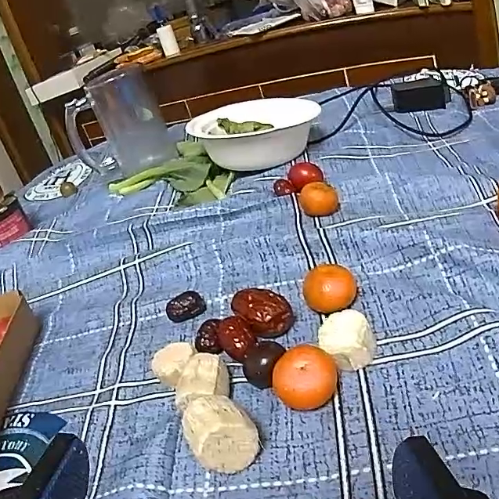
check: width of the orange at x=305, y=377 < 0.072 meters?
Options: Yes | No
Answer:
Yes
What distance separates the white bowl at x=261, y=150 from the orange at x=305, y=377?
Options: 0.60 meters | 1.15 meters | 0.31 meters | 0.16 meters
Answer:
0.31 meters
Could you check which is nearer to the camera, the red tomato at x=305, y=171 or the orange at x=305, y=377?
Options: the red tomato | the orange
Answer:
the orange
